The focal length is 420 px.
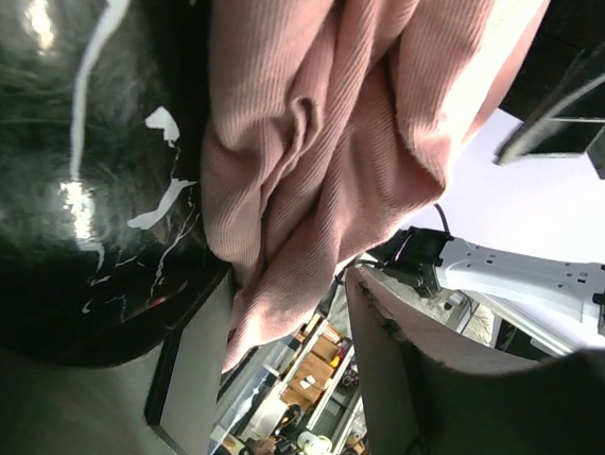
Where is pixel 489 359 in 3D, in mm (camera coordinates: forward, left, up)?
(70, -31, -22)

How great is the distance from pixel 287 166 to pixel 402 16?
0.037m

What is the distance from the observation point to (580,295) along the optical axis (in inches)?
19.49

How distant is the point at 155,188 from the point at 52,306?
0.092 ft

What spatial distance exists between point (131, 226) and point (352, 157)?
0.168 ft

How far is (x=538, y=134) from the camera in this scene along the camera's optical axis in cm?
22.4

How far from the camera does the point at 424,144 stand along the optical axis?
83 millimetres

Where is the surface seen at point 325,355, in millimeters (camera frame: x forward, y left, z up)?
(3990, -217, -1226)

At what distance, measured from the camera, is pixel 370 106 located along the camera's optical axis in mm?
87

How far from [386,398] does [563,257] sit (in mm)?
879

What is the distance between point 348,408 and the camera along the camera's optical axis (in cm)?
376.9

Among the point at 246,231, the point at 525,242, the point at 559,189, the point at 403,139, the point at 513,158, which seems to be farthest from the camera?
the point at 525,242

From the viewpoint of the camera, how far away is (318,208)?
107 mm

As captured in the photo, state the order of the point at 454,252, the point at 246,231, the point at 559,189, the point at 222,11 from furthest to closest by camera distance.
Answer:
the point at 559,189
the point at 454,252
the point at 246,231
the point at 222,11

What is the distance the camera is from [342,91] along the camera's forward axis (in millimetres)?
78

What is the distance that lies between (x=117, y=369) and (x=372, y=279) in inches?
3.48

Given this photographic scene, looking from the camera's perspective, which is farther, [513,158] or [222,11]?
[513,158]

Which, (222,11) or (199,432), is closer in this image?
(222,11)

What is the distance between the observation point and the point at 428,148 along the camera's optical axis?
0.084 m

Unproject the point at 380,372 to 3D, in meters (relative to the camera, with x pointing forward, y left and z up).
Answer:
(0.093, -0.017, -0.032)

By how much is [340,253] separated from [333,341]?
13.509ft

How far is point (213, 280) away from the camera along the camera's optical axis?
0.122m
